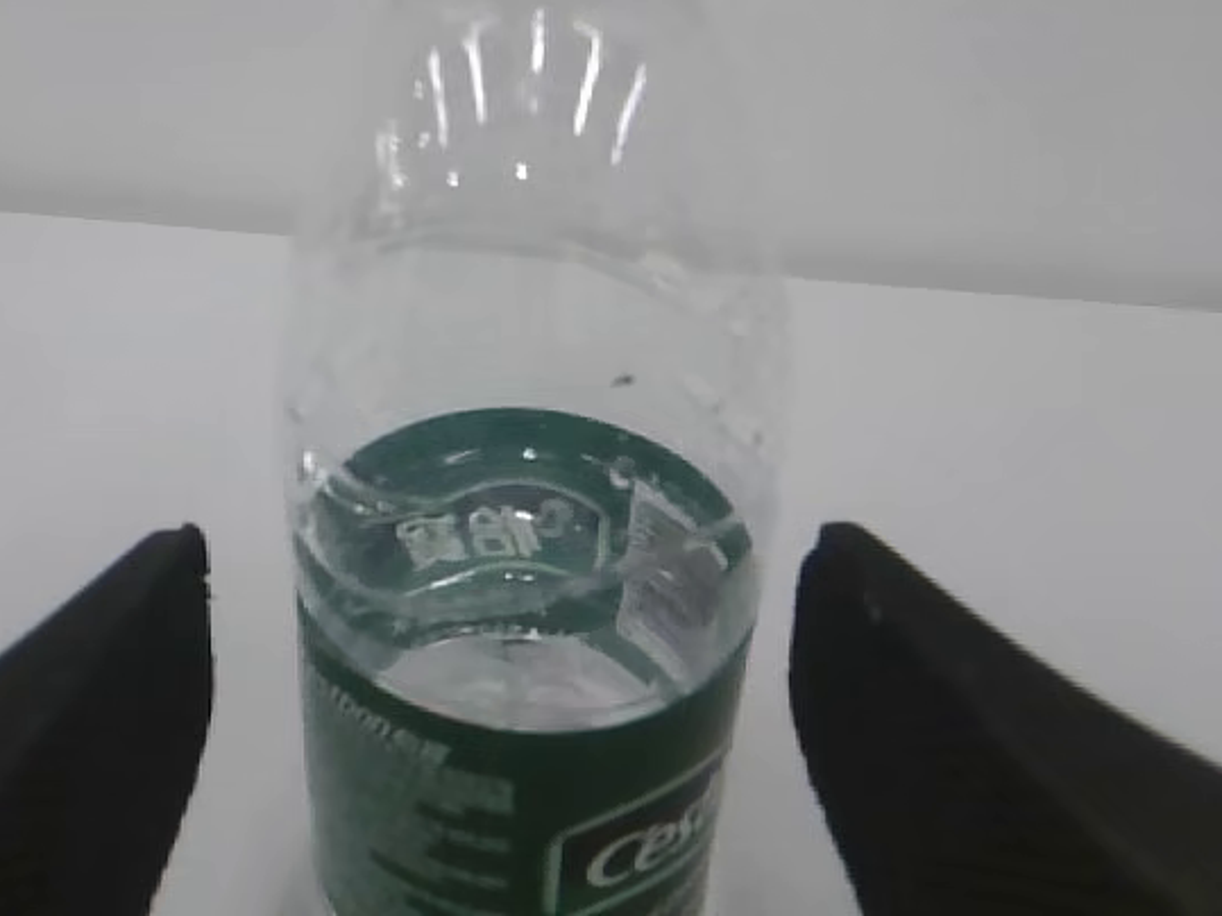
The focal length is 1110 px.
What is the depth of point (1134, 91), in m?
0.35
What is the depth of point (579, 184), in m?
0.38
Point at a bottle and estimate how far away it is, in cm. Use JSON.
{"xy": [554, 744], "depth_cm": 11.9}
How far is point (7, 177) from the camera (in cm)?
41.2
